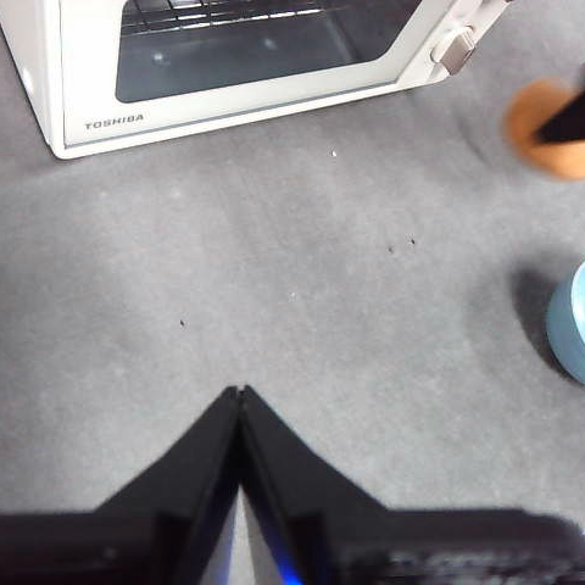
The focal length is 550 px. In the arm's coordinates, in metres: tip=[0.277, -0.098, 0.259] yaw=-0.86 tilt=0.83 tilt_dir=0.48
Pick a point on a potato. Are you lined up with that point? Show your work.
Potato: pixel (529, 117)
Going straight down, the gripper lands at: (146, 510)
Offset right in the image ≈ 0.270 m
Offset up in the image ≈ 0.280 m
Image right, in the arm's axes = (cos(yaw), sin(yaw)) = (cos(-0.86), sin(-0.86)) = (0.652, -0.758)
Image up, in the arm's axes = (-sin(yaw), cos(yaw)) = (0.758, 0.652)
Move = offset right * image right + offset up * image up = 0.270 * (0.652, -0.758) + 0.280 * (0.758, 0.652) = (0.388, -0.022) m
New position = tip + move = (0.277, -0.098) + (0.388, -0.022) = (0.665, -0.120) m
Length of the move = sqrt(0.388^2 + (-0.022)^2) = 0.389 m
Lined up (within 0.02 m)? 0.389 >= 0.02, so no
